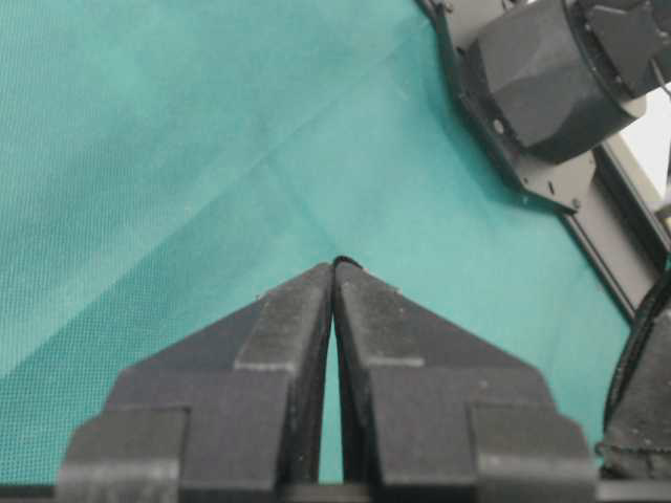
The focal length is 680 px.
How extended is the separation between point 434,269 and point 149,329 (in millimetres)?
217

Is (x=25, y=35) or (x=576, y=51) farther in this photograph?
(x=576, y=51)

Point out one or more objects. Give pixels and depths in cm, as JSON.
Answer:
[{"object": "black arm joint", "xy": [545, 72], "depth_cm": 53.1}]

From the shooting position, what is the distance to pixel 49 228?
262mm

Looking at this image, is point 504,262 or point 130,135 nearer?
point 130,135

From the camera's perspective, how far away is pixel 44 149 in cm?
27.2

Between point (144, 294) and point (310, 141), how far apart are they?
0.156m

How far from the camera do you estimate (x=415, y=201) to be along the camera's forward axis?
454 millimetres

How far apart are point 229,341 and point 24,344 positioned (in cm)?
17.7

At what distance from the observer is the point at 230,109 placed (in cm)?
35.8

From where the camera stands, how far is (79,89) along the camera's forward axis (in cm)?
29.4

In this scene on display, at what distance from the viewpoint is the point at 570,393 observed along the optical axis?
1.685ft

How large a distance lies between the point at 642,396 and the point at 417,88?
40.8cm

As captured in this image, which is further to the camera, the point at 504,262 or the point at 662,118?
the point at 662,118

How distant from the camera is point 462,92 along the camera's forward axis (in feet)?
1.734

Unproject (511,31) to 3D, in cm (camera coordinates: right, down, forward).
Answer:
(14.8, -18.9, 55.9)

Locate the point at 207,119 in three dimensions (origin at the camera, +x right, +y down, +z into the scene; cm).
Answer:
(-6.2, -7.1, 34.2)

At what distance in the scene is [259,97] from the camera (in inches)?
14.85
